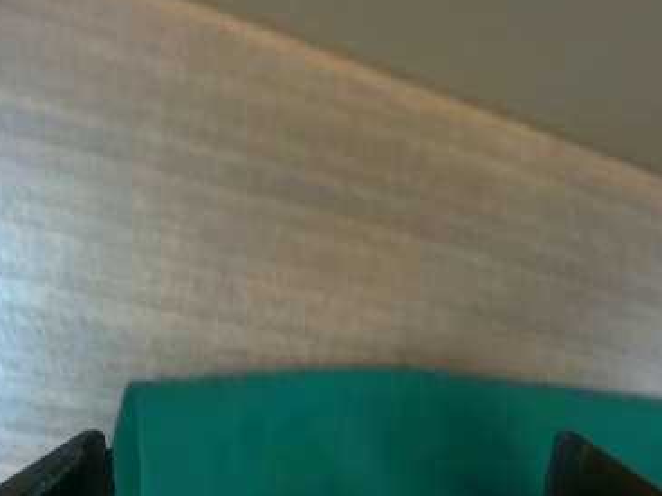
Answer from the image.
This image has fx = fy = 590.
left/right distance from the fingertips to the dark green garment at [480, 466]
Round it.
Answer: Right by 8 centimetres.
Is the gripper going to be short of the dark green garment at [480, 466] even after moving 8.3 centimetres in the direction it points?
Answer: Yes.
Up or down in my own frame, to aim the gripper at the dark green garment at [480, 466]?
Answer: Down.
